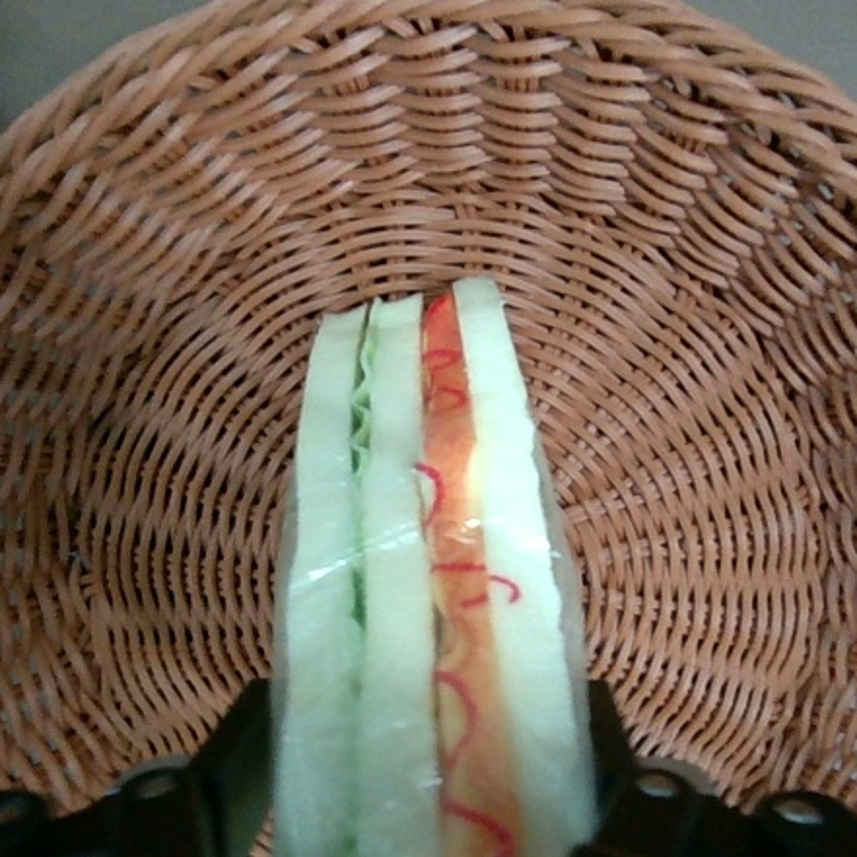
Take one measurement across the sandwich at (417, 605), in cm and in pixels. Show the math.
Physical size ~ 5.8 cm
Opposite edges: (276, 605), (578, 605)
Size in pixels = 578 - 276 = 302 px
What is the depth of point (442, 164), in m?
0.20
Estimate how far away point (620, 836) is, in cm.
10.2
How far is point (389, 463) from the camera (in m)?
0.16
